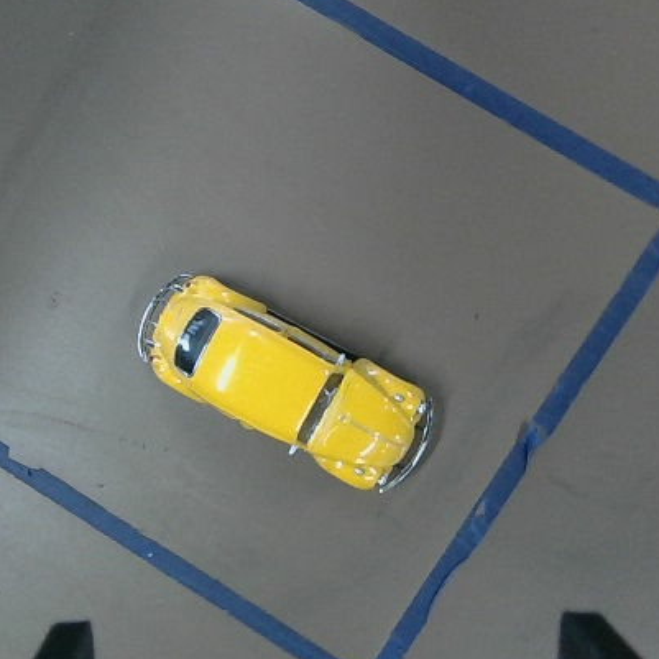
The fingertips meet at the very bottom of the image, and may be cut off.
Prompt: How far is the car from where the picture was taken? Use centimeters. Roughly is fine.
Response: Roughly 29 cm.

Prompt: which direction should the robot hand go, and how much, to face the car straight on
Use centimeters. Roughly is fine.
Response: Approximately 0 cm left and 4 cm up.

